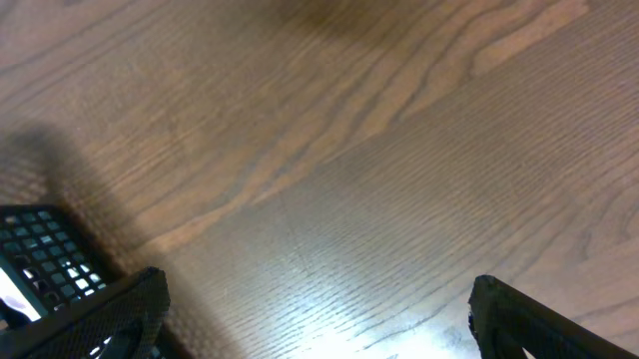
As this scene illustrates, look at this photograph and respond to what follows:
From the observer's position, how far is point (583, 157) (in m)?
0.267

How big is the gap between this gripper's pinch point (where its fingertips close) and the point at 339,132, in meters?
0.203

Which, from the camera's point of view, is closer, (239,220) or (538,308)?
(538,308)

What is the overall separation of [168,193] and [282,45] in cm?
16.9

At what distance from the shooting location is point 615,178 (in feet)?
0.872

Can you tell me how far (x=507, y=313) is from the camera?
78 mm

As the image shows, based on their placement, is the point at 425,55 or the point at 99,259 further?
the point at 99,259

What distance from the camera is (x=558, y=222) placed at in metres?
0.271

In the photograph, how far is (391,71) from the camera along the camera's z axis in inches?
10.85

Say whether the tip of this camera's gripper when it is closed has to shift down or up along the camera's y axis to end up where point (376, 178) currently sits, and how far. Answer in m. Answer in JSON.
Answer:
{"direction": "up", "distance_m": 0.035}

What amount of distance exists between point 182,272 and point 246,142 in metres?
0.136

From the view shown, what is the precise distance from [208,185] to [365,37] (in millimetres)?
191

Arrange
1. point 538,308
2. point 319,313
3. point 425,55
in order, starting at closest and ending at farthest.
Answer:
point 538,308 < point 425,55 < point 319,313

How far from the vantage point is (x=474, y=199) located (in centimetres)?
27.6

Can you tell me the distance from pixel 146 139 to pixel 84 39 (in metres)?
0.108

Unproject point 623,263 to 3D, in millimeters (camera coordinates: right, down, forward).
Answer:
(257, 72, 269)

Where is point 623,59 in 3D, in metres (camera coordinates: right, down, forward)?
(0.248, -0.096, 0.260)

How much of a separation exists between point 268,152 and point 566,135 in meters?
0.252

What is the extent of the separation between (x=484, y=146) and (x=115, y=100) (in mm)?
332

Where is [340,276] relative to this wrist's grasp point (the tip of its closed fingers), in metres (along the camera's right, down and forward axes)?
(0.022, 0.053, 0.194)

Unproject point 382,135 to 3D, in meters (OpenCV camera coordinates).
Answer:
(0.057, -0.037, 0.279)

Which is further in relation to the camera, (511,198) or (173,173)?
(173,173)

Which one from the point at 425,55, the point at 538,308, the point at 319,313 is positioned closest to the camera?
the point at 538,308

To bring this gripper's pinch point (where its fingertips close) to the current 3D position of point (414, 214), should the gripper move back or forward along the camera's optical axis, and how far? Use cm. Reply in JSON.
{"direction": "forward", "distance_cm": 18.6}

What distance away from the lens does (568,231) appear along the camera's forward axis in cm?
27.1

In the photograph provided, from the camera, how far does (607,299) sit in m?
0.271

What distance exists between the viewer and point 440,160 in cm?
27.7
